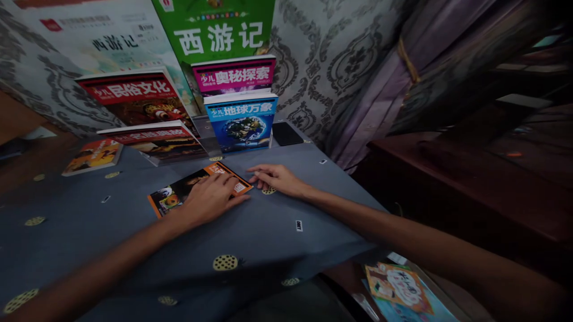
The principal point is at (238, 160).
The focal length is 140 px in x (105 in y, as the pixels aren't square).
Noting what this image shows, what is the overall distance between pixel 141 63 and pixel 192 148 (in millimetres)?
237

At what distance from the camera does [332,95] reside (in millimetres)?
687

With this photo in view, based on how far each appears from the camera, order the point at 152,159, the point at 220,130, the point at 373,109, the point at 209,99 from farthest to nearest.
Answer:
the point at 373,109
the point at 152,159
the point at 220,130
the point at 209,99

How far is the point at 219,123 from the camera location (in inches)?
12.85

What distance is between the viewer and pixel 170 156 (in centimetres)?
41.8

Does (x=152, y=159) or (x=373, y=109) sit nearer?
(x=152, y=159)

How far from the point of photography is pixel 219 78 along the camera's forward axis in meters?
0.266

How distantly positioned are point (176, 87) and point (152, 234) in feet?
1.210

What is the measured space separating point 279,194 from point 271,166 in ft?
0.284

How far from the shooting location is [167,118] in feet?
1.076

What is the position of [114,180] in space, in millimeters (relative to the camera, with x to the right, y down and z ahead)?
(-357, 77, 405)

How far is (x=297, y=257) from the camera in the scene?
233mm

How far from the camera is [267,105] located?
0.293 metres

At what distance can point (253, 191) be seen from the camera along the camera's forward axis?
1.063 ft

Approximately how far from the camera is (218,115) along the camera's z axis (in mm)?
300

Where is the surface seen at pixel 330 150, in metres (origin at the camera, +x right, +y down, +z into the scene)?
(0.649, -0.096, 1.003)

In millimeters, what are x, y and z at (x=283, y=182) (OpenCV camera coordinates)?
(86, 56, 271)

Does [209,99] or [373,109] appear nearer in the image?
[209,99]

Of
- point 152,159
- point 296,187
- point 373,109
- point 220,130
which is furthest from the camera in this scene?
point 373,109

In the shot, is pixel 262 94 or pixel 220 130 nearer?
pixel 262 94

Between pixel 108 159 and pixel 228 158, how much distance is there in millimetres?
403

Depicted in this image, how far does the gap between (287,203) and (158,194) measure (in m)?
0.300

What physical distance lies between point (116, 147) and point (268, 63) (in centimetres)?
57.8
